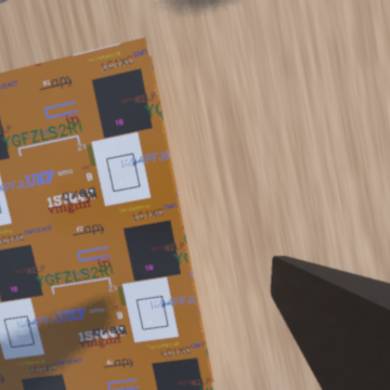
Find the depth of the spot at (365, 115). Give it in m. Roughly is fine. 0.19 metres
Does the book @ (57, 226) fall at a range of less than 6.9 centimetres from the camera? no
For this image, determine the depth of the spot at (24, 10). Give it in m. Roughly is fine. 0.17 metres
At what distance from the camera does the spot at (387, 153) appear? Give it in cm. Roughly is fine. 19 centimetres
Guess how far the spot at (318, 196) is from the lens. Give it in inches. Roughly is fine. 8 inches
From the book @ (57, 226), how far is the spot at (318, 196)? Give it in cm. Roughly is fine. 13 centimetres
